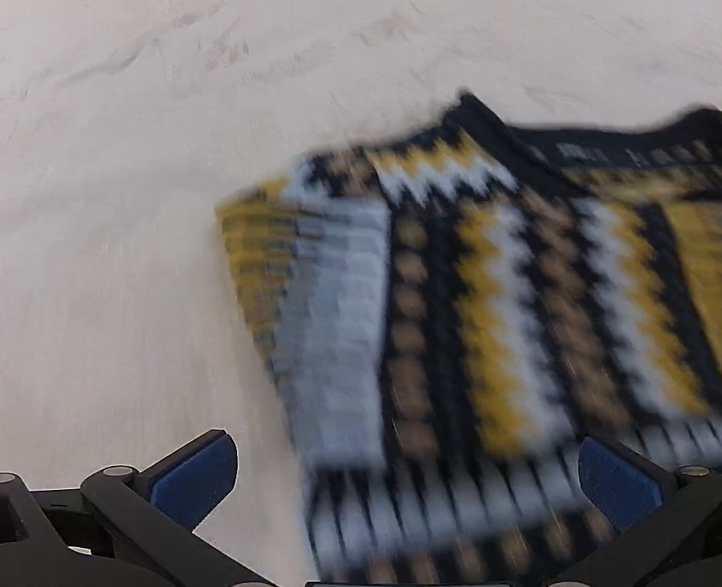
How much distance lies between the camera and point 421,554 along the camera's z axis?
6.81 inches

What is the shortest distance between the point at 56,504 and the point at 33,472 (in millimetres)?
148

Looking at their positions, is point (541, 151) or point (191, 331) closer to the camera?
point (191, 331)

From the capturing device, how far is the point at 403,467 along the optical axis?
0.192 meters

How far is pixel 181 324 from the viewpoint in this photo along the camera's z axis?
0.772 ft

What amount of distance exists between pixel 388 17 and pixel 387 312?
0.276 metres

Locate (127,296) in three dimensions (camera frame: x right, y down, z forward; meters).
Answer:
(-0.115, 0.001, 0.247)

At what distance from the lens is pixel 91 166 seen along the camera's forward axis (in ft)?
1.017

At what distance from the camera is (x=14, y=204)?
298mm

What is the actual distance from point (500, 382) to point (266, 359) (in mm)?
96

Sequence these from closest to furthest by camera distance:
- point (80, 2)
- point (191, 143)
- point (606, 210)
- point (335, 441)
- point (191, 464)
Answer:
point (191, 464) → point (335, 441) → point (606, 210) → point (191, 143) → point (80, 2)

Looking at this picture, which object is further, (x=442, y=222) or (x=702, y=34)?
(x=702, y=34)

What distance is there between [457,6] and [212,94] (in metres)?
0.212

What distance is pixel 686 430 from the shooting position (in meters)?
0.188

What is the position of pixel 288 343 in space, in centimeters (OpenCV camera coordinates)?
(-3.0, 2.0, 22.1)

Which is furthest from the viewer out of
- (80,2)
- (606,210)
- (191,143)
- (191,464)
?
(80,2)

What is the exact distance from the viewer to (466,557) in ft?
0.561

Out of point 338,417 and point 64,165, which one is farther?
point 64,165

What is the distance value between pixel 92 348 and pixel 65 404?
1.18 inches

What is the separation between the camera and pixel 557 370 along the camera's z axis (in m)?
0.211

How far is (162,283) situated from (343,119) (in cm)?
14.6

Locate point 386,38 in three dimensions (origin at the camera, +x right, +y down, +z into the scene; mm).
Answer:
(16, -190, 369)

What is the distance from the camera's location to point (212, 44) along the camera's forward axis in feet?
1.256
